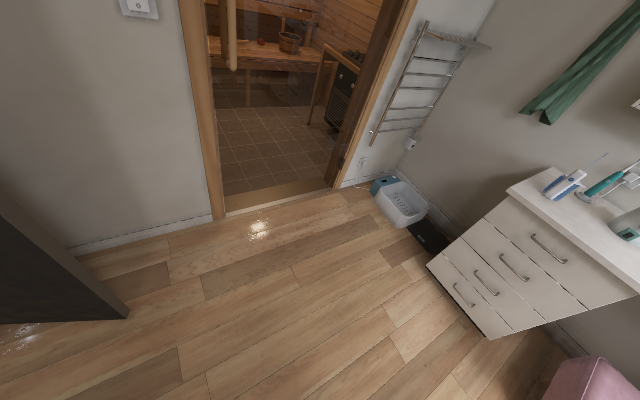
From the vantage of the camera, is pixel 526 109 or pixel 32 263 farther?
pixel 526 109

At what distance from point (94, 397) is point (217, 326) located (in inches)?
16.87

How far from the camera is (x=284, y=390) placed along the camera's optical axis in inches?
37.71

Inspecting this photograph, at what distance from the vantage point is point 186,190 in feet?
3.821

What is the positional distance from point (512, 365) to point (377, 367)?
0.800 metres

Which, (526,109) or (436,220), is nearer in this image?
(526,109)

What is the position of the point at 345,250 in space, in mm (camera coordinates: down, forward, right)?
(331, 1500, 167)

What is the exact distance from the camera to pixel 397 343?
3.899ft

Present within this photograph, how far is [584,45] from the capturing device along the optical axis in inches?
41.77

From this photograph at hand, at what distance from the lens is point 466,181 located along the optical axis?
5.369ft

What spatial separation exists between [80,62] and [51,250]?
533 mm

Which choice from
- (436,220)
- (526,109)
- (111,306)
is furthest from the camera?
(436,220)

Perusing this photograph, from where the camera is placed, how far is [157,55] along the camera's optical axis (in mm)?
735

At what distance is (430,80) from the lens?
59.03 inches

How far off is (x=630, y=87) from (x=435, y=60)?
2.663 ft

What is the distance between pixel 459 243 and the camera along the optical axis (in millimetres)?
1246

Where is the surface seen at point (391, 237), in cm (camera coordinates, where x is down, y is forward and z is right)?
(27.3, 167.1, 52.1)

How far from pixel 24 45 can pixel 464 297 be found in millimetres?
1971

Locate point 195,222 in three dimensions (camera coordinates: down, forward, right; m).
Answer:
(0.132, 1.345, -0.731)

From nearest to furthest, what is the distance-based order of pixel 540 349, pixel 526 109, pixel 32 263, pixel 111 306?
pixel 32 263 < pixel 111 306 < pixel 526 109 < pixel 540 349

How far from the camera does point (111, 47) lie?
2.202 feet

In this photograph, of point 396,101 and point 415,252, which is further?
point 415,252

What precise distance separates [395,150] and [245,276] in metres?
1.497
